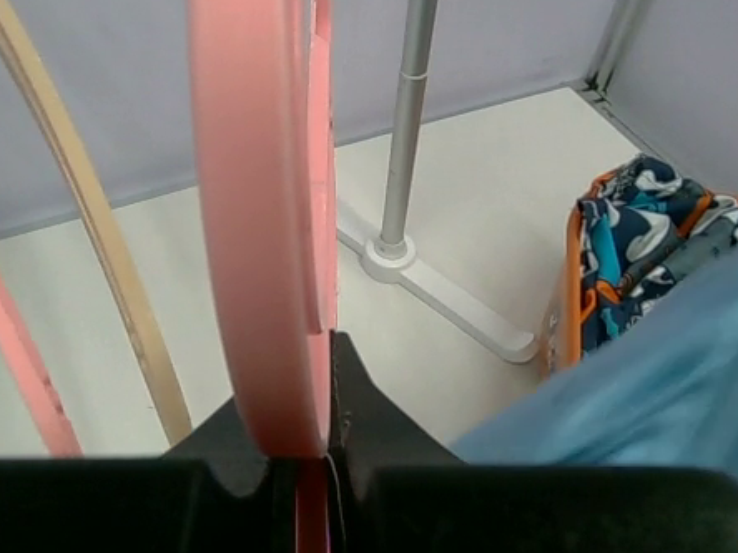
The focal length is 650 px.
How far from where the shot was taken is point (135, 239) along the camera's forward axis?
2.374 ft

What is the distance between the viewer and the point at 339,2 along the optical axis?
2.373ft

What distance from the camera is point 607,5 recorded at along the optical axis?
0.93 meters

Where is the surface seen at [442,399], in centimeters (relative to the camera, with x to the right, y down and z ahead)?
(7.0, 11.8, 62.8)

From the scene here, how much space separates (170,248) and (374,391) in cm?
65.4

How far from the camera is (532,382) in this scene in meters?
0.65

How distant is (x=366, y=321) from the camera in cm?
67.8

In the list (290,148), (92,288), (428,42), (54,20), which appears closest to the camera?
(290,148)

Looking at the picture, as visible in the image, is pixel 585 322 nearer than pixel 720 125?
Yes

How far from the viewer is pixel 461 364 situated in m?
0.65

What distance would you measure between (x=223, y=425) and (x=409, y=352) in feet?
1.88

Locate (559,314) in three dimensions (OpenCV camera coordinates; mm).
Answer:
(159, 32, 557)

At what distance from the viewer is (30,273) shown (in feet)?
2.24

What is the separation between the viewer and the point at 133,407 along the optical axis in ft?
1.95

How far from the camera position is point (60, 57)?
62.0 cm

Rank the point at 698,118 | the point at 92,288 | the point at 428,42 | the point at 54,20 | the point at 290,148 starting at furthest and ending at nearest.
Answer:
the point at 698,118, the point at 92,288, the point at 54,20, the point at 428,42, the point at 290,148

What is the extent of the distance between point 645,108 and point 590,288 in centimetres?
57.4

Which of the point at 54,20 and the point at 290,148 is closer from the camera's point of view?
the point at 290,148

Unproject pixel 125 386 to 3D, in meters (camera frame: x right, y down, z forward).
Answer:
(-0.234, 0.105, 0.608)

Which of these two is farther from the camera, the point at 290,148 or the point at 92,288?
the point at 92,288

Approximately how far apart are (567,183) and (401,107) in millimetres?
363

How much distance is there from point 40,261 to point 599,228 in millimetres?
574

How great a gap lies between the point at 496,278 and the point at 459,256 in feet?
0.16
